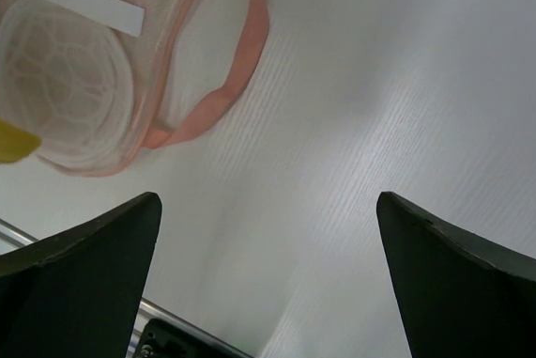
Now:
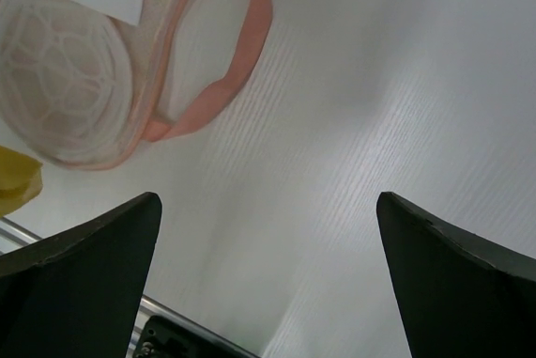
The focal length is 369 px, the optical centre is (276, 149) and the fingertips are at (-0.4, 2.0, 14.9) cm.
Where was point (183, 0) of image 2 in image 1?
[183, 12]
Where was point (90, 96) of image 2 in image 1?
[92, 104]
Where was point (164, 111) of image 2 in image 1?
[164, 118]
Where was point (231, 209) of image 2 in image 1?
[229, 213]
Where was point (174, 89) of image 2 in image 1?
[174, 98]
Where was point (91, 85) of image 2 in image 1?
[93, 93]
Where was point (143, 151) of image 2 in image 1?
[143, 158]
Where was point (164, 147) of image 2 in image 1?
[164, 153]
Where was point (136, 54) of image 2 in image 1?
[137, 64]
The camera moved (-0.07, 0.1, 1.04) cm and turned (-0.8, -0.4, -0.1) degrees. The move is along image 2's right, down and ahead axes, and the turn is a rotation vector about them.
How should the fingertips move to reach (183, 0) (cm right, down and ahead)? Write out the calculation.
Match in image 1: (183, 12)
Lens distortion: small
With the camera's turn undone = (183, 12) rotated by (0.8, 0.4, 0.1) degrees = (185, 6)
Parallax in y = 6 − 0 = 6 px, too small to triangulate
Depth ≈ 28.3 cm
Right of the camera = (x − centre x) × depth ÷ focal length = (183 − 276) × 28.3 ÷ 369 = -7.1 cm
Down from the camera = (y − centre y) × depth ÷ focal length = (0 − 149) × 28.3 ÷ 369 = -11.4 cm
Offset = (right, down, depth) − fingertips = (-7.1, -11.4, 28.3) − (-0.4, 2.0, 14.9) = (-6.7, -13.4, 13.4) cm
Between the fingers? no
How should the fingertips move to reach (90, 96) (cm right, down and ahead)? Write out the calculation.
Match in image 1: (92, 104)
Lens distortion: small
With the camera's turn undone = (92, 104) rotated by (0.8, 0.4, 0.1) degrees = (95, 99)
Parallax in x = 95 − 90 = 5 px, too small to triangulate
Depth ≈ 32.7 cm
Right of the camera ≈ -16.7 cm
Down from the camera ≈ -4.8 cm
Offset = (right, down, depth) − fingertips = (-16.7, -4.8, 32.7) − (-0.4, 2.0, 14.9) = (-16.3, -6.8, 17.8) cm
Between the fingers? no
